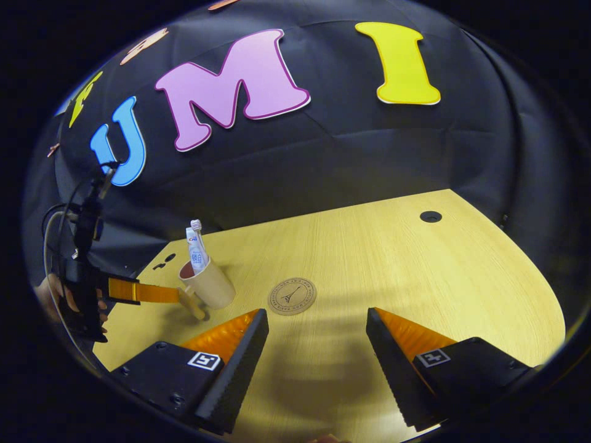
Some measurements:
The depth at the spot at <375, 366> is 16.0 centimeters.
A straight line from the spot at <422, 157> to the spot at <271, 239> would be 49.2 centimeters long.
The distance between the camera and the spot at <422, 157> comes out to 42.7 centimeters.
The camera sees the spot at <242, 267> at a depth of 45.7 centimeters.
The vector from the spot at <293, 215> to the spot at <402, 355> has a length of 56.0 centimeters.
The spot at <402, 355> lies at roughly 6.8 centimeters from the camera.
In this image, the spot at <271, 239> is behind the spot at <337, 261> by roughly 16.7 centimeters.
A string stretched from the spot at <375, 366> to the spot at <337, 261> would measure 24.2 centimeters.
